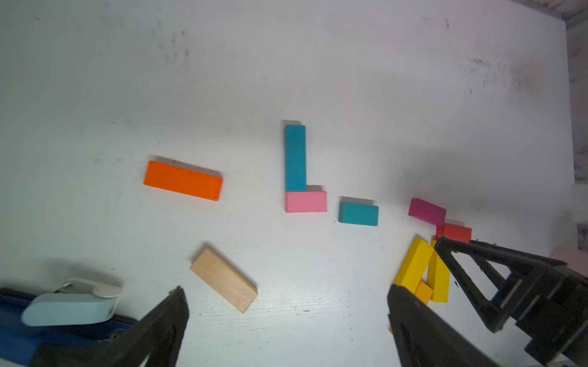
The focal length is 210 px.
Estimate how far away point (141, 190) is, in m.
0.262
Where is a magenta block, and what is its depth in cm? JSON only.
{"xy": [423, 210], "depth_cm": 33.8}
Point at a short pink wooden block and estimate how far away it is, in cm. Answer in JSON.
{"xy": [303, 202], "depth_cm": 29.2}
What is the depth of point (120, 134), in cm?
26.0
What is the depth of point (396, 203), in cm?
34.3
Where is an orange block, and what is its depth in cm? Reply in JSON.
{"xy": [168, 177], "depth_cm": 25.7}
